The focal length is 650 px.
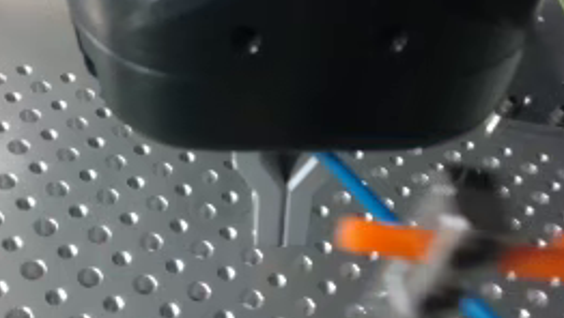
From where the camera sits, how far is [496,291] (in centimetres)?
27.4

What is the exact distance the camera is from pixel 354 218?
0.28 meters

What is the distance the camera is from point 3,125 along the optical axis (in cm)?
27.6

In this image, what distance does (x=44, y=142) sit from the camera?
272 mm

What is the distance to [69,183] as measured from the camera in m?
0.26

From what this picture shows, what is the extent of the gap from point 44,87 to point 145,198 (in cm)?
8.2

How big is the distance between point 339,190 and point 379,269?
4.4 centimetres

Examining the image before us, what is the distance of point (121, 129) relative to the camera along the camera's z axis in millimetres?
291

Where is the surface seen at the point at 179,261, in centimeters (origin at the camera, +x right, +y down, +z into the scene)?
(-3.9, 3.9, 24.6)

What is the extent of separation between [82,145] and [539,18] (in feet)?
1.06

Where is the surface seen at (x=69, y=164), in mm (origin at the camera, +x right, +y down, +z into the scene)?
(-88, 2, 267)

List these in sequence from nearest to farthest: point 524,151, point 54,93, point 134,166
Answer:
point 134,166 → point 54,93 → point 524,151

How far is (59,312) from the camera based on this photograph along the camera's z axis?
0.22m

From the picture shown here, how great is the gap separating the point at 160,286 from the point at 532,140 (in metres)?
0.22

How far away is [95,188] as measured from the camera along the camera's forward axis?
26.2 centimetres

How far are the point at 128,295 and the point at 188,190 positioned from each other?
0.06m

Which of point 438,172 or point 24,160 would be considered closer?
point 24,160

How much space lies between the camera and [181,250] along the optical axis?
0.25 metres

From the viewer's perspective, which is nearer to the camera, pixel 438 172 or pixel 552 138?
pixel 438 172

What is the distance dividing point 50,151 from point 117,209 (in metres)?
0.04

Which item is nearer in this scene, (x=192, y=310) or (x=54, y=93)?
(x=192, y=310)

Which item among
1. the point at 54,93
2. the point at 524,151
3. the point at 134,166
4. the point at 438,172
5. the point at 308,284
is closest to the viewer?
the point at 308,284

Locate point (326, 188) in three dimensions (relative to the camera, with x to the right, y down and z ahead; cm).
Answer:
(2.0, 1.3, 29.4)
